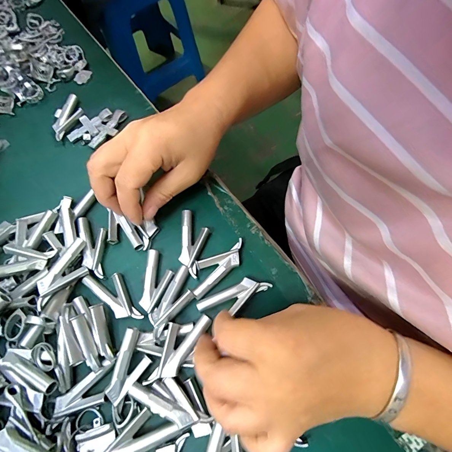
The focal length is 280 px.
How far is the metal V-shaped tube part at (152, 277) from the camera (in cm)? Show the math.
Endpoints: (158, 251), (147, 313)
Physical span ≈ 5.6 cm
Apparent span = sqrt((158 - 147)^2 + (313 - 251)^2) = 63 px
Depth = focal length * physical span / apparent span = 280 * 5.6 / 63 = 24.9 cm
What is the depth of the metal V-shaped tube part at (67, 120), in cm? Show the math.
Endpoints: (74, 94), (57, 141)
Physical span ≈ 5.8 cm
Apparent span = sqrt((74 - 57)^2 + (141 - 94)^2) = 50 px
Depth = focal length * physical span / apparent span = 280 * 5.8 / 50 = 32.5 cm
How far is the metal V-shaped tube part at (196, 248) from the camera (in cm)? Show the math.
Endpoints: (186, 209), (195, 278)
Physical span ≈ 6.5 cm
Apparent span = sqrt((195 - 186)^2 + (278 - 209)^2) = 70 px
Depth = focal length * physical span / apparent span = 280 * 6.5 / 70 = 26.0 cm
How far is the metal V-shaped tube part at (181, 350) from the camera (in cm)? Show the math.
Endpoints: (205, 314), (145, 384)
Physical span ≈ 7.3 cm
Apparent span = sqrt((205 - 145)^2 + (384 - 314)^2) = 92 px
Depth = focal length * physical span / apparent span = 280 * 7.3 / 92 = 22.2 cm
